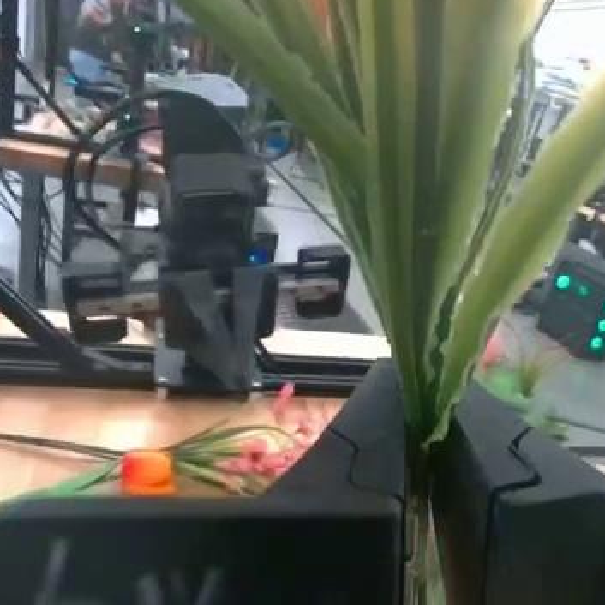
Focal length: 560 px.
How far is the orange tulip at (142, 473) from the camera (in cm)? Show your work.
Physical size ≈ 4.4 cm
Endpoints: (120, 473), (173, 473)
Size in pixels = 173 - 120 = 53 px
Depth = focal length · physical size / size in pixels = 560 · 4.4 / 53 = 46.5 cm
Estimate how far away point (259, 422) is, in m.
0.622
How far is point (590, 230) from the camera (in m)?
3.662
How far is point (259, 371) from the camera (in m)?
0.692
